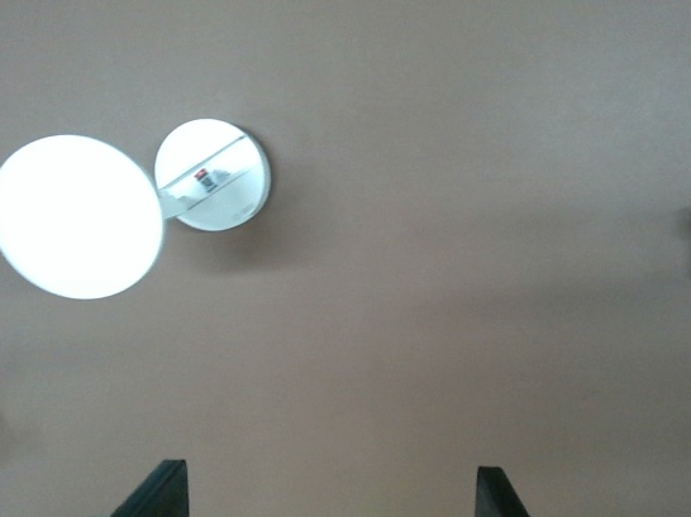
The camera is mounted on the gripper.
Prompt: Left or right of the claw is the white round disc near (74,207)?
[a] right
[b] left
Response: b

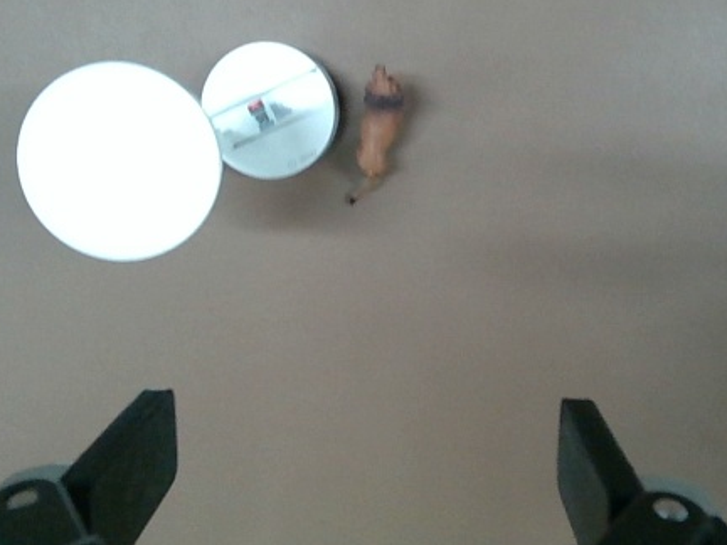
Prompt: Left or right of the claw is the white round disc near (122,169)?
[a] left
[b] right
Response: a

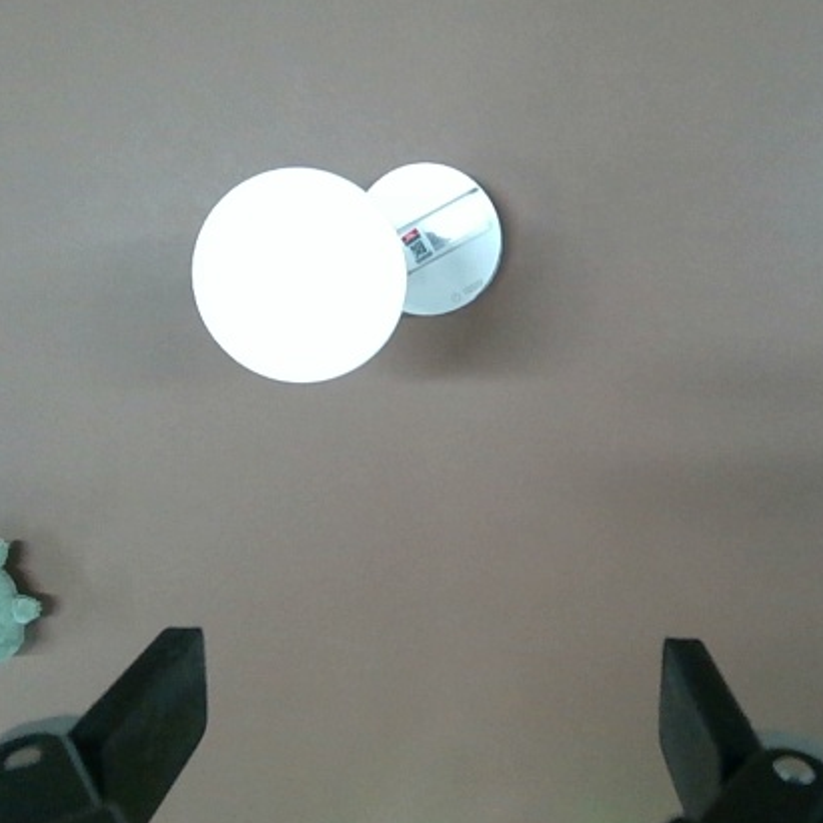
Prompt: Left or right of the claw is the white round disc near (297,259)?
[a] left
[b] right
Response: a

